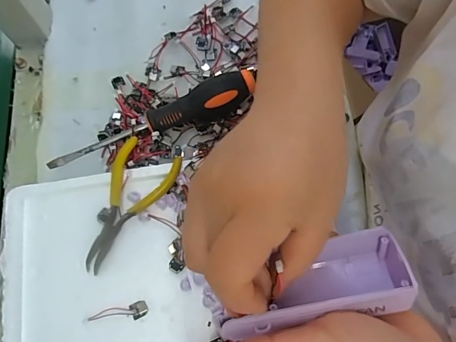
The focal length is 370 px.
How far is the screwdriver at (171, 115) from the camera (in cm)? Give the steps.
Opposite edges: (48, 163), (251, 95)
True size across the view ≈ 19.8 cm
Size in the image = √((251 - 48)² + (163 - 95)²) = 214 px
Depth = focal length · true size / size in the image = 370 · 19.8 / 214 = 34.2 cm
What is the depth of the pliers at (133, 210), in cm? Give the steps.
Opposite edges: (134, 136), (95, 275)
True size across the view ≈ 12.3 cm
Size in the image = √((134 - 95)² + (275 - 136)²) = 144 px
Depth = focal length · true size / size in the image = 370 · 12.3 / 144 = 31.6 cm
